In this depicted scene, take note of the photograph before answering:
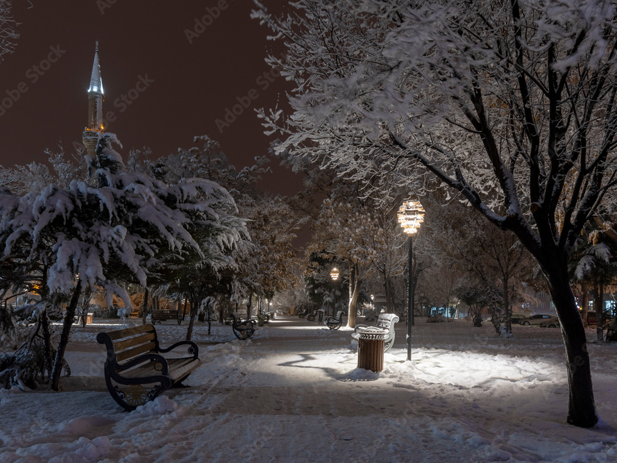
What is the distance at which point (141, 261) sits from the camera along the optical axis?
7.59 metres

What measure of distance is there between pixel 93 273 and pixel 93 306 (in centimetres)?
4074

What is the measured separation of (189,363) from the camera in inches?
305

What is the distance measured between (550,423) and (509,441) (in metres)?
1.20

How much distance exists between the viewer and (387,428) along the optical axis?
5315 millimetres

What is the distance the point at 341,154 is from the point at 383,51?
2392mm

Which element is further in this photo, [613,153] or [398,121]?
[613,153]

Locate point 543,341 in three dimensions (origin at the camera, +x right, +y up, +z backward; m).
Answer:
(10.21, -4.79, -19.54)

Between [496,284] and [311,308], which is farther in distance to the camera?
[311,308]

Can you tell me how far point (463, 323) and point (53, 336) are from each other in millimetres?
39001

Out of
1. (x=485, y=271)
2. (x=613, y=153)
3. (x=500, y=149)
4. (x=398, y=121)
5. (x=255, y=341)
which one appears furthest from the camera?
(x=485, y=271)

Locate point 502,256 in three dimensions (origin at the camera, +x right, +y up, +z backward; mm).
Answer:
(10024, -1288, -23163)

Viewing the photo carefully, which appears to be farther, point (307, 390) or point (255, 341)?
point (255, 341)

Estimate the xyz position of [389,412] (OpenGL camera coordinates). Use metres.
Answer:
(1.12, -2.50, -6.16)

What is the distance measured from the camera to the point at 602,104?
21.3ft

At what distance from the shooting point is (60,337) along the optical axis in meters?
8.23

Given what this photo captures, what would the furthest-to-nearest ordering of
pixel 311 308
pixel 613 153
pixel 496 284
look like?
pixel 311 308
pixel 496 284
pixel 613 153

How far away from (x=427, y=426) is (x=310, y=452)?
67.8 inches

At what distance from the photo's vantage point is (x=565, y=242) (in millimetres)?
5826

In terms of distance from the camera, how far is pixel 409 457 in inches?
172

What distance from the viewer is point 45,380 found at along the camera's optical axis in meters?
7.99

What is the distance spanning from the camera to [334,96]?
5394 millimetres

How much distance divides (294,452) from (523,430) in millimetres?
2796
